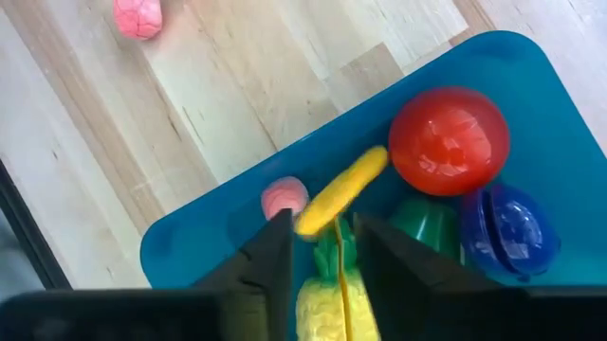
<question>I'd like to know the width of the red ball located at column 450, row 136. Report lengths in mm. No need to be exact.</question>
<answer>53 millimetres</answer>
